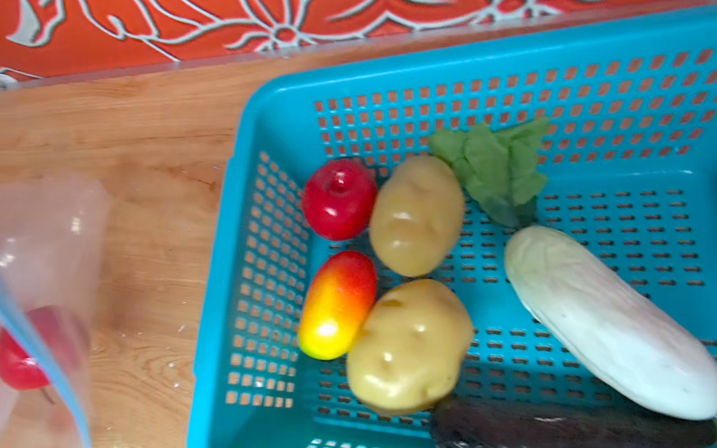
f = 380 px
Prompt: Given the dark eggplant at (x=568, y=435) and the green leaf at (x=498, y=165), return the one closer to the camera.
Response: the dark eggplant

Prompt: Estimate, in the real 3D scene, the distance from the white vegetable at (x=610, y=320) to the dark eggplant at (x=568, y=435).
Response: about 6.6 cm

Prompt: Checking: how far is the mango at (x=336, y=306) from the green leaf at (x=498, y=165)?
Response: about 15.3 cm

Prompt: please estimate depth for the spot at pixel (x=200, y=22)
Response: about 44.5 cm

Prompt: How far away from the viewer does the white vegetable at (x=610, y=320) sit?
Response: about 24.1 cm

